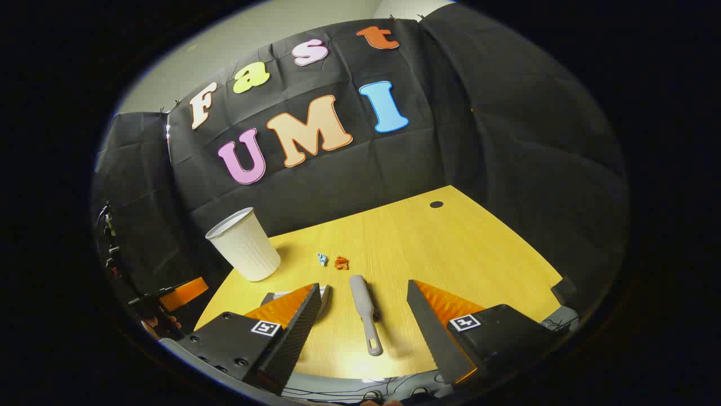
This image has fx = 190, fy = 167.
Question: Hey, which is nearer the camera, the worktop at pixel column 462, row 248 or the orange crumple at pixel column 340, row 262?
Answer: The worktop

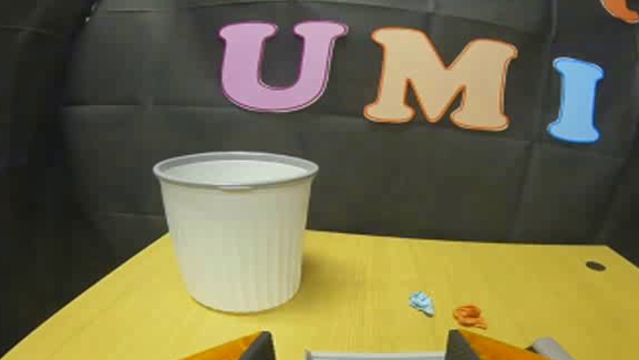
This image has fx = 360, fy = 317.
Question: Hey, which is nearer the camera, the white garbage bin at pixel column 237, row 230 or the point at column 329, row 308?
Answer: The white garbage bin at pixel column 237, row 230

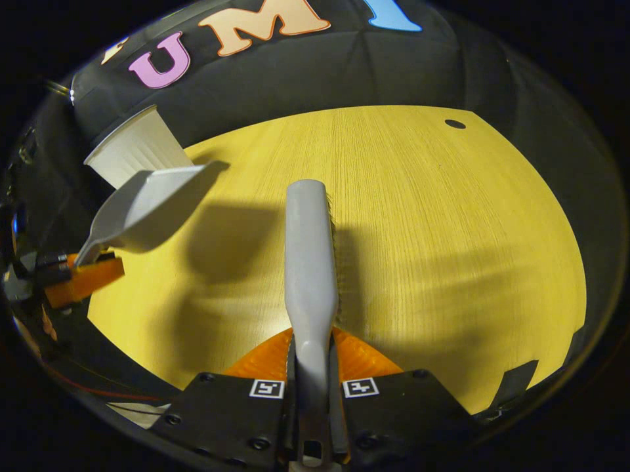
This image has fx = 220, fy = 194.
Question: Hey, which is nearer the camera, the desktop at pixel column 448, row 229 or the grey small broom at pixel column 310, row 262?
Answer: The grey small broom

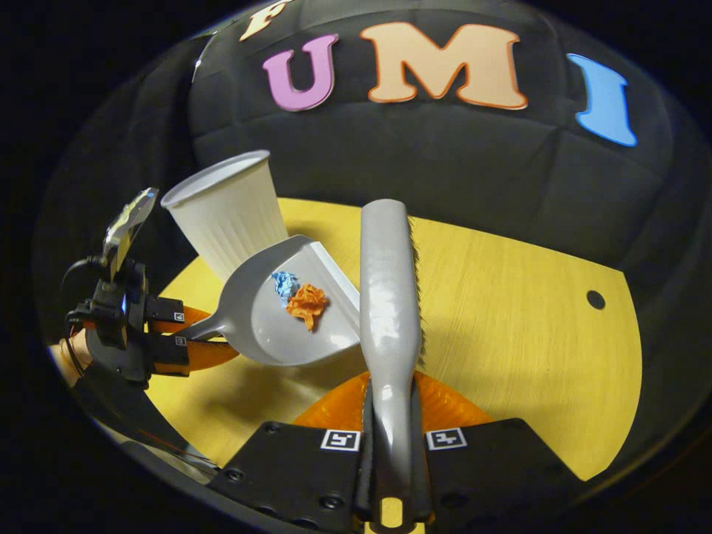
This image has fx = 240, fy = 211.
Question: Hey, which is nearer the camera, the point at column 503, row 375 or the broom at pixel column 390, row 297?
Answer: The broom at pixel column 390, row 297

